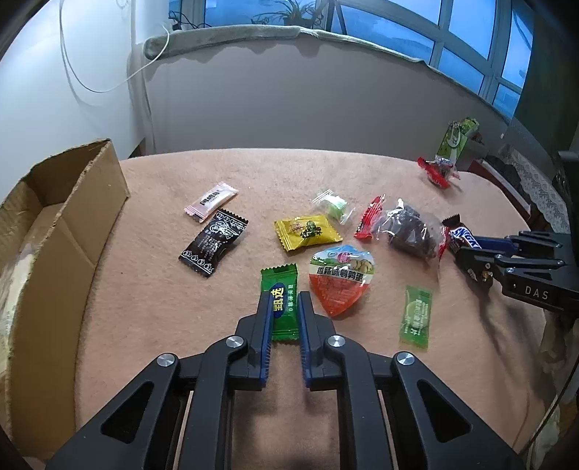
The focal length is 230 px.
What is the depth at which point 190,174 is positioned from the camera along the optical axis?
0.211m

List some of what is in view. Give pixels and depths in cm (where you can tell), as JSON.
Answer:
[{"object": "black packet", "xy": [214, 242], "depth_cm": 14.9}, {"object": "dark green candy packet", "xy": [281, 297], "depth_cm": 12.4}, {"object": "open cardboard box", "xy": [51, 224]}, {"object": "small clear green sweet", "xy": [333, 204]}, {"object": "light green candy", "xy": [416, 316], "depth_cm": 13.1}, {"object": "pink packet", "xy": [211, 196], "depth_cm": 18.5}]

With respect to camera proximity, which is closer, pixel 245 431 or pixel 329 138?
pixel 245 431

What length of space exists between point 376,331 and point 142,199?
0.226 m

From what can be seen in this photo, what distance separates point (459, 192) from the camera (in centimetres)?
26.3

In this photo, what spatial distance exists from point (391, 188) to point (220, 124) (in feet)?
1.841

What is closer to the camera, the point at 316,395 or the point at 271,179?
the point at 316,395

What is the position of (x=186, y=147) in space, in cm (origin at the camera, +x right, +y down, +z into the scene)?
(-32.8, -28.2, 63.2)

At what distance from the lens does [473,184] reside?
0.295 meters

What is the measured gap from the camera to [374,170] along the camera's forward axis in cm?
25.3

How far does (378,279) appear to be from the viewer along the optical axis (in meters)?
0.153

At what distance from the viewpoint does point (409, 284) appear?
0.499 feet

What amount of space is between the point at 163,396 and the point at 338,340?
0.064 m

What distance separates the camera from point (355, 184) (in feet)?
0.748

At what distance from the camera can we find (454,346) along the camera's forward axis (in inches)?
4.64

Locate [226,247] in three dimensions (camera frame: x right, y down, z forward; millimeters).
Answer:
(-44, 9, 155)

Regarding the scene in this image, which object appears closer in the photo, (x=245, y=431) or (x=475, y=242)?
(x=245, y=431)

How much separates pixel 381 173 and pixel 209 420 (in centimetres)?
27.8
